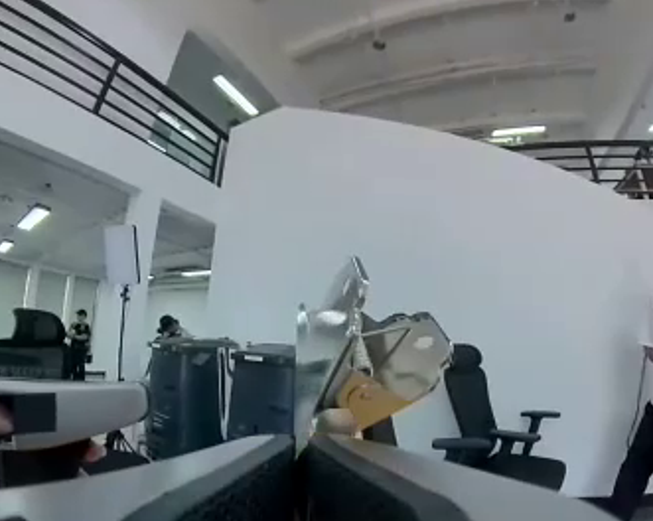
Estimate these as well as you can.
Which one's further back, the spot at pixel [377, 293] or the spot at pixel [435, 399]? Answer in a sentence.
For the spot at pixel [377, 293] versus the spot at pixel [435, 399], the deeper object is the spot at pixel [377, 293].
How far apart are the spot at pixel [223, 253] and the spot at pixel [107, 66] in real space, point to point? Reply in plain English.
Straight-line distance, the spot at pixel [223, 253] to the spot at pixel [107, 66]: 7.1 feet.
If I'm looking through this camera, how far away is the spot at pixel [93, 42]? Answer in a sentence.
The scene depth at the spot at pixel [93, 42] is 6.3 feet.
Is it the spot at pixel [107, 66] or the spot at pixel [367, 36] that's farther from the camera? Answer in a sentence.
Of the two, the spot at pixel [107, 66] and the spot at pixel [367, 36], the farther is the spot at pixel [367, 36].
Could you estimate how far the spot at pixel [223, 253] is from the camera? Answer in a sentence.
Looking through the camera, the spot at pixel [223, 253] is about 9.6 feet away.
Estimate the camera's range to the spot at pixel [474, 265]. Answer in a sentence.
The depth of the spot at pixel [474, 265] is 7.0 feet.
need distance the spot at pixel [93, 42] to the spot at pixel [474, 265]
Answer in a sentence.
Measured point to point, the spot at pixel [93, 42] and the spot at pixel [474, 265] are 12.4 feet apart.
